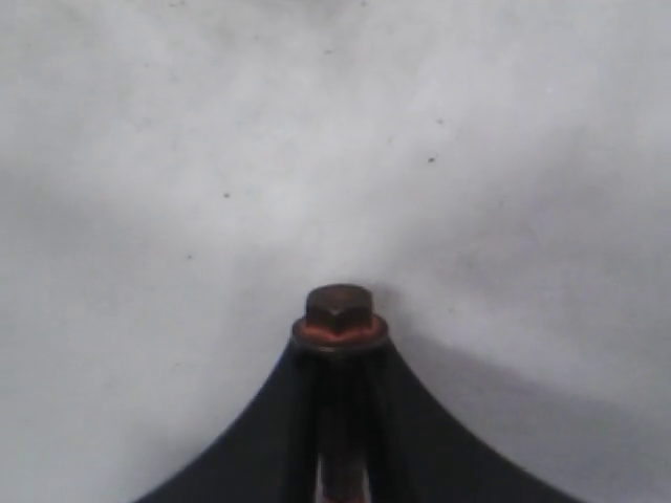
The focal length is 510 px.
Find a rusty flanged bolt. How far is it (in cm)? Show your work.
Pixel: (339, 309)
Opposite edges: (306, 310), (372, 310)
Size in the image = 372 - 306 = 66 px
True size ≈ 1.3 cm
Distance = focal length · true size / size in the image = 510 · 1.3 / 66 = 10.0 cm
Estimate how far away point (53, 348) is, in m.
0.126
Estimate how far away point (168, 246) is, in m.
0.120
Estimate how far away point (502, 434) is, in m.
0.118
